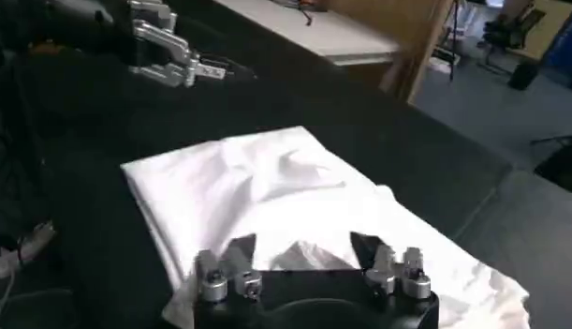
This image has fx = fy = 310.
Work out how far pixel (209, 28) is from the camera's viewpoint.
around 0.756 m

Depth-wise, how much farther is pixel (297, 59) than pixel (70, 192)?
around 0.438 m

What distance separates pixel (419, 135) from the camera?
around 0.520 m

Which one is deeper in the image, pixel (536, 251) or pixel (241, 231)?
pixel (536, 251)

Range to pixel (407, 72)?
around 1.144 m

